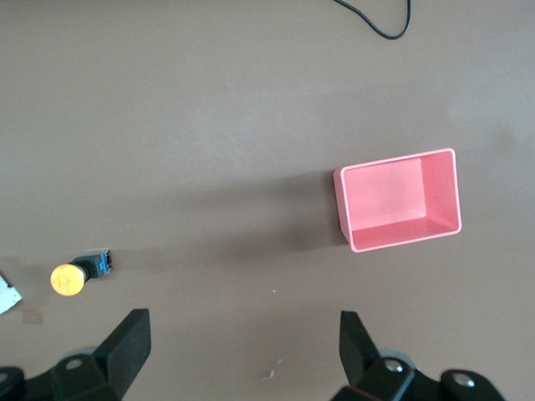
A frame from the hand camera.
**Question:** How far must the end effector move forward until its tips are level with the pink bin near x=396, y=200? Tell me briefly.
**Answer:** Still 309 mm.

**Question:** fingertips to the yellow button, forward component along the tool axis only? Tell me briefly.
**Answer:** Roughly 214 mm.

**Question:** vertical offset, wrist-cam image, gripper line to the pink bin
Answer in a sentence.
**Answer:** Offset is 25 mm up.

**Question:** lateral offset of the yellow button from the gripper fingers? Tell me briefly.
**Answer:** Approximately 227 mm to the left.

